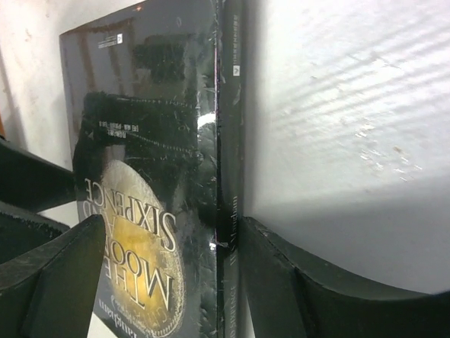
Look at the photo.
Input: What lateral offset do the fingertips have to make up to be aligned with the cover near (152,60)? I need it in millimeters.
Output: 8 mm left, roughly.
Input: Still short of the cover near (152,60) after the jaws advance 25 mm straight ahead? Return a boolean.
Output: True
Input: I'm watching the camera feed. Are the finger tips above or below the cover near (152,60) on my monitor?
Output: The finger tips appear below the cover near (152,60) in the frame.
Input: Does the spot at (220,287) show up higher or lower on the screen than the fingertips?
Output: The spot at (220,287) is lower in the image.
